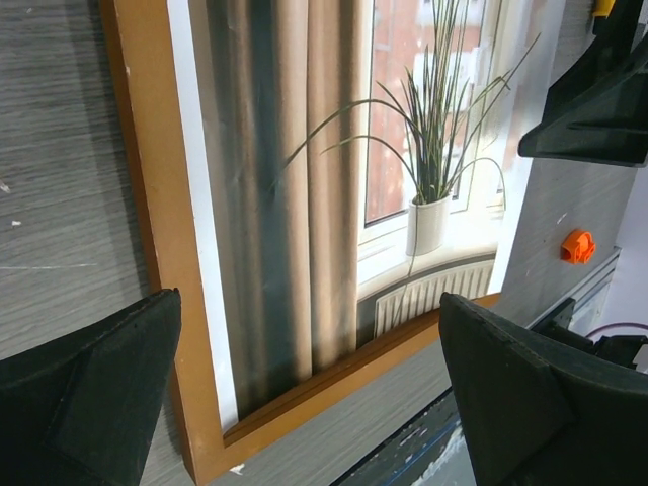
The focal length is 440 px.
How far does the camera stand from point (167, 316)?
0.442ft

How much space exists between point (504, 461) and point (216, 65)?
19.1cm

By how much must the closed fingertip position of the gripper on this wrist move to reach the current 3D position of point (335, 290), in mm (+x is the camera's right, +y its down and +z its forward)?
(14, 14, 161)

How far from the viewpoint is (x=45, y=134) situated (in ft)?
0.552

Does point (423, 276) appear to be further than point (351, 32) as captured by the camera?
Yes

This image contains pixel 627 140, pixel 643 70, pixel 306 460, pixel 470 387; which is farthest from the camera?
pixel 306 460

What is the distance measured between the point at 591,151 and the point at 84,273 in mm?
329

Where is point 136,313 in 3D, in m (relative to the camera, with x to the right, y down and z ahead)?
(-0.050, 0.019, 0.115)

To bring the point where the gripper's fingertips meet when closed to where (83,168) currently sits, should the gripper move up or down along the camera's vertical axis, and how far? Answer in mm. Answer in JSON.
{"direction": "up", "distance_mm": 50}

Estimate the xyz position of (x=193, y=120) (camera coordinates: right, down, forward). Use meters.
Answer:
(-0.061, -0.057, 0.204)

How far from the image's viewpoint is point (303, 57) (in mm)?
230

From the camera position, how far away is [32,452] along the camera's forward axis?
0.231ft

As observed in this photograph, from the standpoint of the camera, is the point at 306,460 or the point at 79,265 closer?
the point at 79,265

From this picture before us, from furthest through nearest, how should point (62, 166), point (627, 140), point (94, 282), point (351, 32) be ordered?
point (627, 140), point (351, 32), point (94, 282), point (62, 166)

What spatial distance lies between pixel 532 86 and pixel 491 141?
0.062 metres

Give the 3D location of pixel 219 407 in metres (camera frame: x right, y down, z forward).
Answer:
(-0.062, 0.097, 0.257)

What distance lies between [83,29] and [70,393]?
0.479 ft

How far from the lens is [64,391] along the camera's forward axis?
0.260 ft

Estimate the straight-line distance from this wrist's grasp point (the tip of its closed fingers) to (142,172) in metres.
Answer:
0.093

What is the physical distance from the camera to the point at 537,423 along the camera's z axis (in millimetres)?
84

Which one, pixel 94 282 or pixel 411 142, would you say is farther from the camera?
pixel 411 142

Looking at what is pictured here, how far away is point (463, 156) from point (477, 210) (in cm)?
6.0

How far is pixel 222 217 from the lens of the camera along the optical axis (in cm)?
22.9

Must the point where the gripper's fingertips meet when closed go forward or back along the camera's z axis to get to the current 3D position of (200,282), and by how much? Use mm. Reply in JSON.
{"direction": "forward", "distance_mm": 72}

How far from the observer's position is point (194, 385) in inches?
9.25

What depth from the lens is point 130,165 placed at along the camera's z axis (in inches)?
7.42

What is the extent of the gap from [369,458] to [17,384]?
432 millimetres
